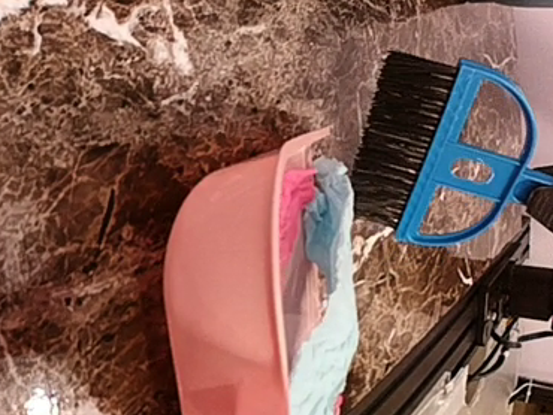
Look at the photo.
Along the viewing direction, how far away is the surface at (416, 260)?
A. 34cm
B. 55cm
A.
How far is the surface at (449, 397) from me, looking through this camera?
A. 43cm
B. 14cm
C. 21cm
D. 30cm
A.
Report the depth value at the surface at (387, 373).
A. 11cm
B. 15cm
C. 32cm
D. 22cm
C.
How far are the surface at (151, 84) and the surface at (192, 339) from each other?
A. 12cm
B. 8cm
B.
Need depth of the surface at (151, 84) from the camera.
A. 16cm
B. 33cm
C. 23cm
A.
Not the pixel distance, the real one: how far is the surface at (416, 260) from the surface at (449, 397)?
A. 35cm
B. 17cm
B.
